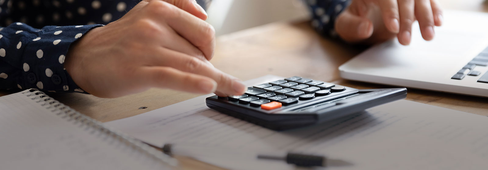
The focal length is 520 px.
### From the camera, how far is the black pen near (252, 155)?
15.1 inches

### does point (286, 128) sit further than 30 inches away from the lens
No

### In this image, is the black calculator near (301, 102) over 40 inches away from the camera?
No

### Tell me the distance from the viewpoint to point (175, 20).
18.8 inches

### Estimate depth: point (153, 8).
19.0 inches

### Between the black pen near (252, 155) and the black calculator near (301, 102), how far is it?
3.4 inches

